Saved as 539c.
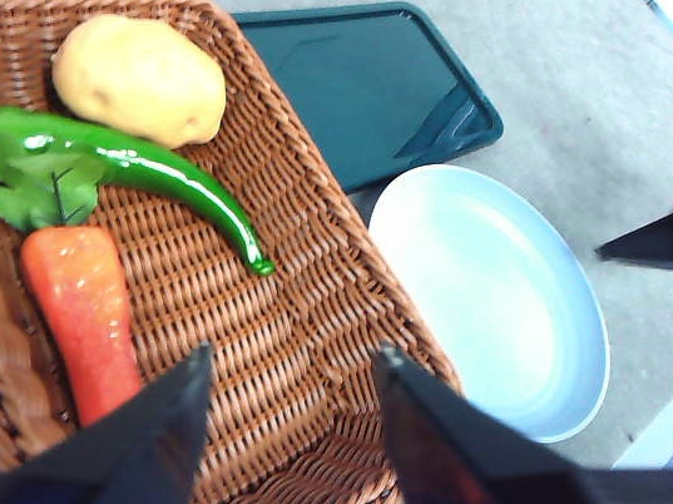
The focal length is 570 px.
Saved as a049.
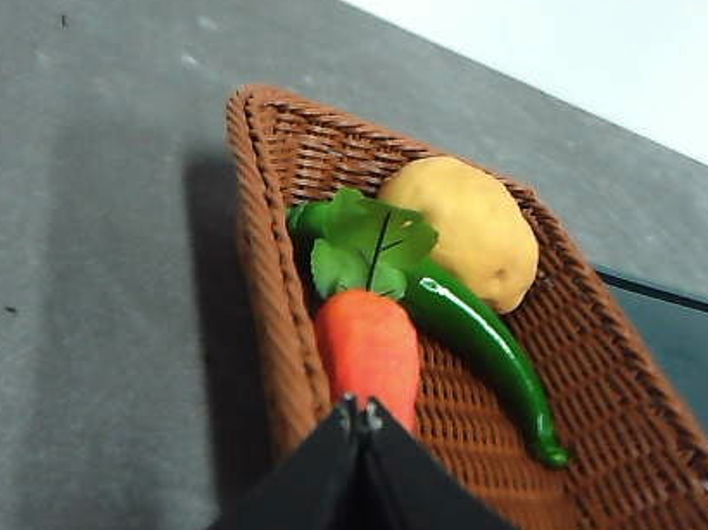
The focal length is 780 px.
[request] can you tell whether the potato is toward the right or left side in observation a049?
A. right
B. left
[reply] A
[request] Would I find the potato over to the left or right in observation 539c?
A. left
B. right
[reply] A
